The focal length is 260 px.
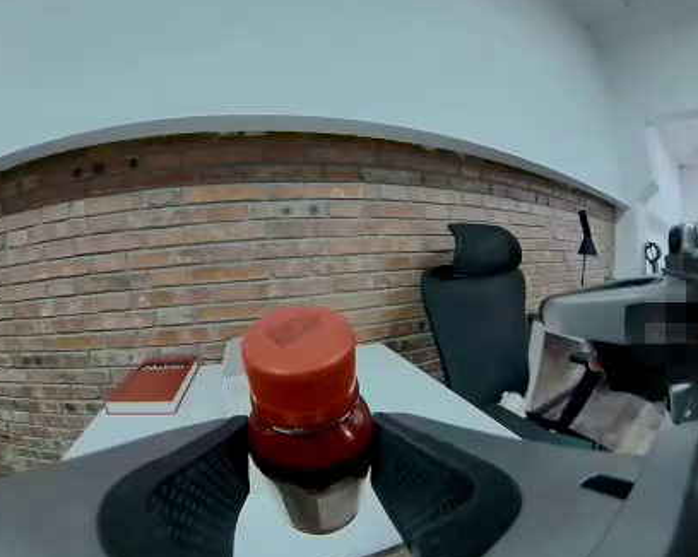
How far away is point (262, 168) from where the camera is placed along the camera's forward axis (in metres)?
0.680

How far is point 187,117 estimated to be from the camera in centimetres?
47.3

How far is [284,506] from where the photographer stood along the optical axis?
75mm

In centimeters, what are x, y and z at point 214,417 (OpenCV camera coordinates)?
(-25.4, 27.3, 41.6)

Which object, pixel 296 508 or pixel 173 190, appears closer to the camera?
pixel 296 508

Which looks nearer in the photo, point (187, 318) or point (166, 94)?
point (166, 94)

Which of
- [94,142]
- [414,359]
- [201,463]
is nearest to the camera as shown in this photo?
[201,463]

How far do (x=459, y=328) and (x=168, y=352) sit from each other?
855mm

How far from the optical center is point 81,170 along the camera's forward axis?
0.470 metres

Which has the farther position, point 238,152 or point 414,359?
point 414,359

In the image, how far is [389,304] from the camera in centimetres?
86.7

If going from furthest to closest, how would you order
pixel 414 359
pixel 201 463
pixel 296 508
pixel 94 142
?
pixel 414 359, pixel 94 142, pixel 296 508, pixel 201 463

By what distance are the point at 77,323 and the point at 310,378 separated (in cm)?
89.0

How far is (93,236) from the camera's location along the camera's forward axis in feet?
1.659

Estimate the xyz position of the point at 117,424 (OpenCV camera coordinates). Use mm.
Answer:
(-444, 289, 335)

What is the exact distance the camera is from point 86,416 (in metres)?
0.501

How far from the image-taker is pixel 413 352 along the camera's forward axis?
923mm

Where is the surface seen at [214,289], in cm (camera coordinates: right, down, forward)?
(-37.3, 2.9, 65.6)

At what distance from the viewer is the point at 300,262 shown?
29.33 inches

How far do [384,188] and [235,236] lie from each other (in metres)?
0.491

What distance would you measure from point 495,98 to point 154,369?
1.412m

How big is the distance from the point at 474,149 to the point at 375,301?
643 mm

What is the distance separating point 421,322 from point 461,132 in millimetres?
652
